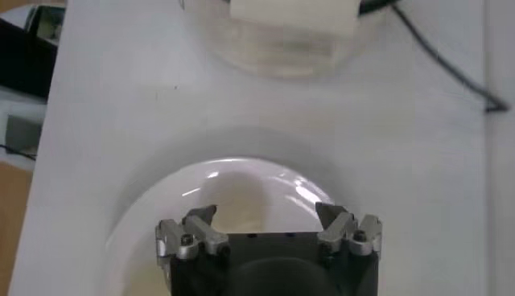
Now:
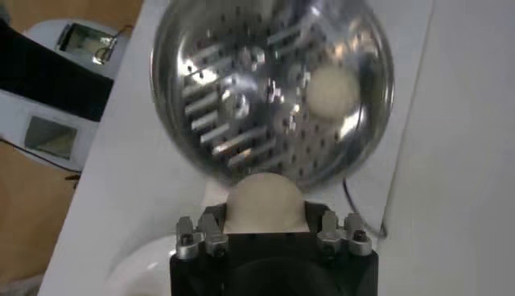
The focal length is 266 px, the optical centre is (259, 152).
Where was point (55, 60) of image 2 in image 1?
[15, 34]
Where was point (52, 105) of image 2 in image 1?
[25, 92]
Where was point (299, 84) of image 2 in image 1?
out of view
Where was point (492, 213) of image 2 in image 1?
out of view
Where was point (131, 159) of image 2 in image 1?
[112, 78]
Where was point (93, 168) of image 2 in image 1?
[61, 99]
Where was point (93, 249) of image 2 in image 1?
[80, 213]
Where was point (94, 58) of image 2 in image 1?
hidden
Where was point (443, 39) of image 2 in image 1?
out of view
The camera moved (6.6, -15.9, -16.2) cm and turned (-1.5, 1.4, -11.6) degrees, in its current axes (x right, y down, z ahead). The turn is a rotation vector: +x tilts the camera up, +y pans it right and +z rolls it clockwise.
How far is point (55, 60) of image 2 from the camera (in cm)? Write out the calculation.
In image 1: (15, 34)
Lens distortion: small
Without the rotation = (15, 34) rotated by (1.5, -1.4, 11.6) degrees = (30, -26)
Shift in y = -26 - 60 = -86 px
Pixels from centre = -26 - 152 = -178 px
Depth = (focal length × move down - pixels from centre × move ahead) / shift = (266 × (-15.9) - (-178) × (-16.2)) / (-86) = (-4229.4 - 2883.6) / (-86) = -7113 / (-86) = 82.7 cm
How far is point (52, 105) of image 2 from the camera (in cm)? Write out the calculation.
In image 1: (25, 92)
Lens distortion: small
Without the rotation = (25, 92) rotated by (1.5, -1.4, 11.6) degrees = (29, 35)
Shift in y = 35 - 105 = -70 px
Pixels from centre = 35 - 152 = -117 px
Depth = (focal length × move down - pixels from centre × move ahead) / shift = (266 × (-15.9) - (-117) × (-16.2)) / (-70) = (-4229.4 - 1895.4) / (-70) = -6124.8 / (-70) = 87.5 cm
